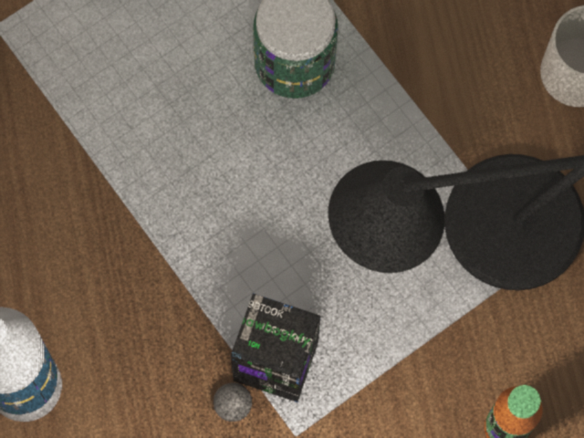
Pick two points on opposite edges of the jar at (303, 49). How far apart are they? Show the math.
Real size ≈ 8.6 cm
Opposite edges: (254, 49), (336, 49)
Apparent size = 336 - 254 = 82 px
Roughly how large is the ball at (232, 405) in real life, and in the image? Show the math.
Real size ≈ 3.8 cm
Opposite edges: (232, 383), (232, 421)
Apparent size = 421 - 383 = 38 px
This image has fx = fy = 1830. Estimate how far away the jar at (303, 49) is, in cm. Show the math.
Depth = focal length * real size / apparent size = 1830 * 8.6 / 82 = 191.9 cm
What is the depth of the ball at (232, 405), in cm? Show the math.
Depth = focal length * real size / apparent size = 1830 * 3.8 / 38 = 183.0 cm
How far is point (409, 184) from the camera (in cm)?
172.7
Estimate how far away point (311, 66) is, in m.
1.91
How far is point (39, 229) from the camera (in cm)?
195.0
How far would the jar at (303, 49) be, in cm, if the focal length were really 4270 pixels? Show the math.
Depth = focal length * real size / apparent size = 4270 * 8.6 / 82 = 447.8 cm
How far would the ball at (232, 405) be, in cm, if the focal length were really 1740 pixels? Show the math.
Depth = focal length * real size / apparent size = 1740 * 3.8 / 38 = 174.0 cm
